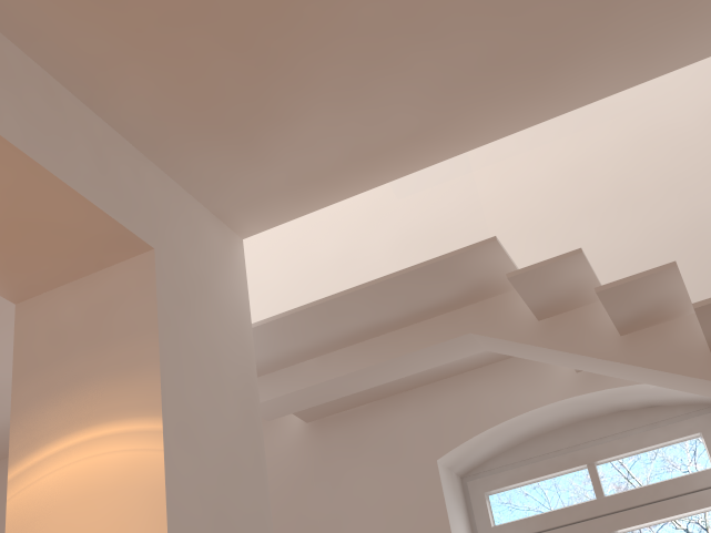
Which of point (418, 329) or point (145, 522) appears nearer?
point (145, 522)

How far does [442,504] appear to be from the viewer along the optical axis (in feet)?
15.5

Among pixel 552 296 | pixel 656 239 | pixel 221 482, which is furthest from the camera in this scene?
pixel 656 239

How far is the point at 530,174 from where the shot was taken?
5258mm

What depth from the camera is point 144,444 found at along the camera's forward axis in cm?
318

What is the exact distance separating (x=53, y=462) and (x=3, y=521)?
9.22ft

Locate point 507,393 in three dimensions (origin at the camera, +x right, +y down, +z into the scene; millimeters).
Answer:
(733, 614, 4804)

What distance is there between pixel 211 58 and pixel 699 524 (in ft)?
14.8

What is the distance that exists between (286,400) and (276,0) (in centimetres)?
209

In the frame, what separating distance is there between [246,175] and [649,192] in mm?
2157

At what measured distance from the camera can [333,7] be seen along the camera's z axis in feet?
10.4

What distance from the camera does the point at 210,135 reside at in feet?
12.0

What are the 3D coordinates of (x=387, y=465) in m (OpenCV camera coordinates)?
(0.16, 0.98, 4.91)

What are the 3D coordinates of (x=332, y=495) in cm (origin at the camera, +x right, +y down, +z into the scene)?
(-12, 114, 497)

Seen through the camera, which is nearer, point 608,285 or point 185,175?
point 608,285

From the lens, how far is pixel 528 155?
5.31 meters

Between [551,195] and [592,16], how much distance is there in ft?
5.98

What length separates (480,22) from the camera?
335 centimetres

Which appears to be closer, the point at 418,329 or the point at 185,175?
the point at 185,175

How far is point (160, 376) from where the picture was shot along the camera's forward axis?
3272 millimetres

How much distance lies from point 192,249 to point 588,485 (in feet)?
12.5

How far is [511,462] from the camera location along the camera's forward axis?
5.02m

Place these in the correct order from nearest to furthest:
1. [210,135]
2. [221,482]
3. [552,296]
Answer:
[221,482] → [210,135] → [552,296]
